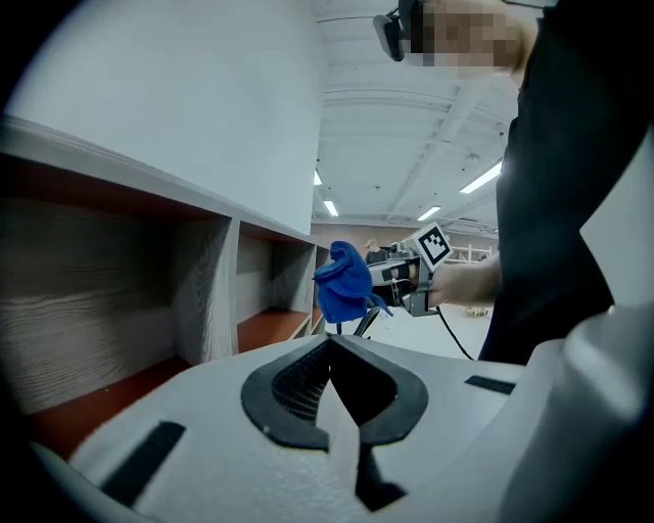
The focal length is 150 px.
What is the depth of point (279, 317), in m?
0.393
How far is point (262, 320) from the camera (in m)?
0.360
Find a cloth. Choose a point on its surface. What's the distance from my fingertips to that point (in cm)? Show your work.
Where the fingertips would meet: at (337, 331), depth ≈ 11.0 cm
Cloth: at (342, 285), depth ≈ 23.8 cm
Ahead = object depth − fingertip depth = 23.8 − 11.0 = 12.8 cm
Right of the fingertips ≈ 1.6 cm
Down from the fingertips ≈ -1.4 cm
Total distance = √(ahead² + right² + down²) = √(12.8² + 1.6² + (-1.4)²) = 13.0 cm
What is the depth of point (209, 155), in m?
0.201
